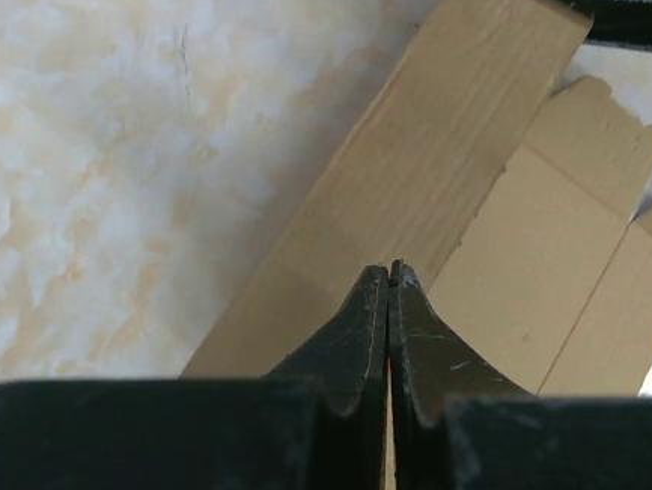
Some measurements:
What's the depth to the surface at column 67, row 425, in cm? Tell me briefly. The z-distance from the camera to the surface at column 67, row 425 is 3.5 cm.
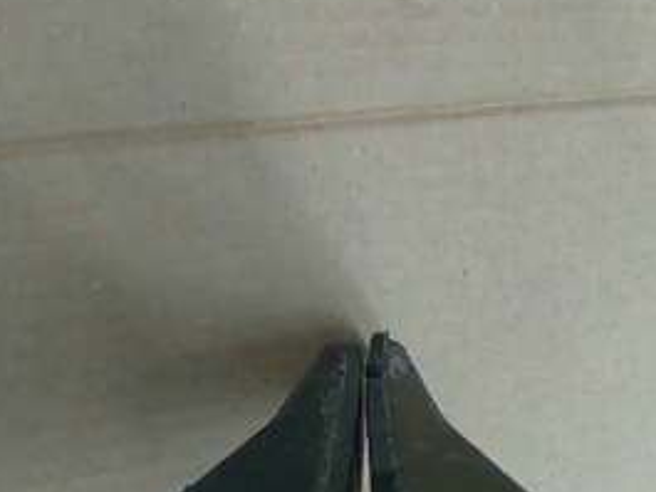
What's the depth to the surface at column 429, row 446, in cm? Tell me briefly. The z-distance from the camera to the surface at column 429, row 446 is 10.0 cm.
